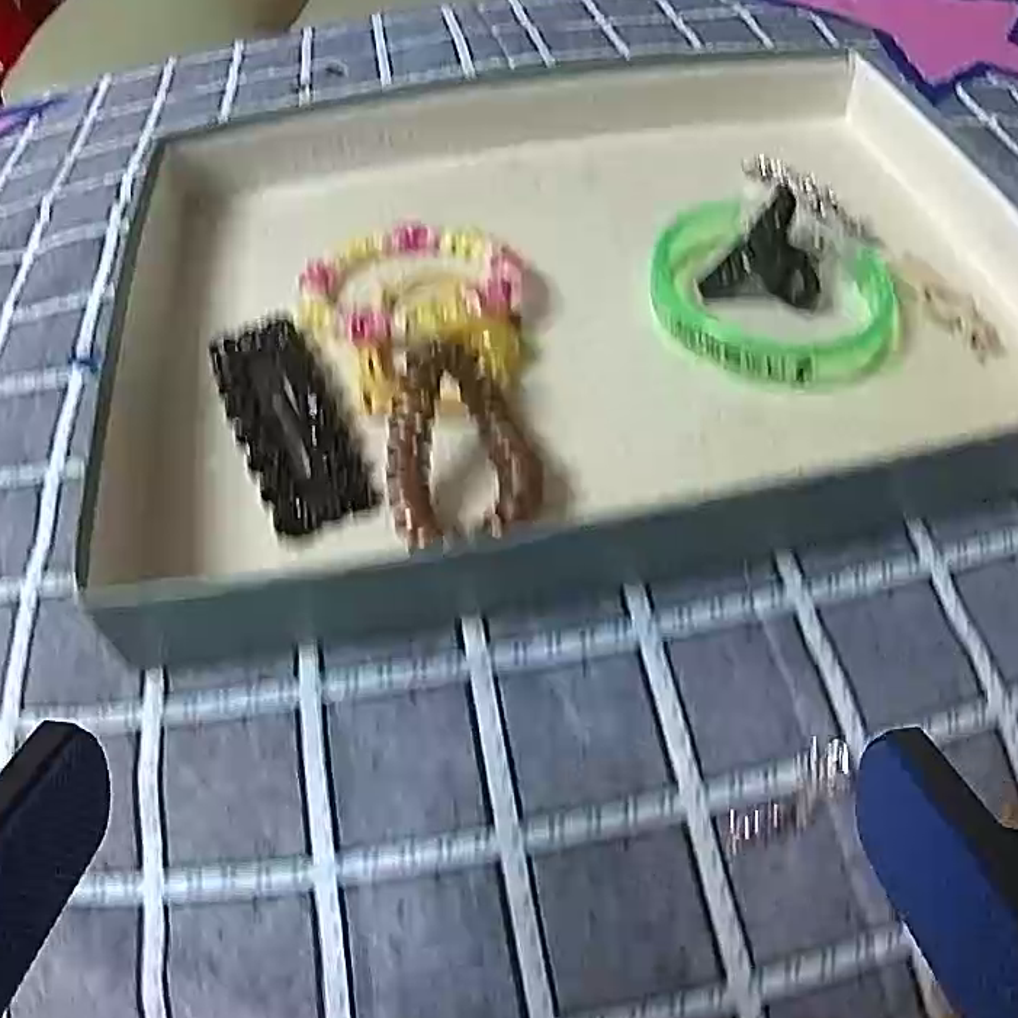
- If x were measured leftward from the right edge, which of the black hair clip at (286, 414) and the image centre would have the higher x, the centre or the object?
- the object
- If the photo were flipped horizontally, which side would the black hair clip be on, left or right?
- right
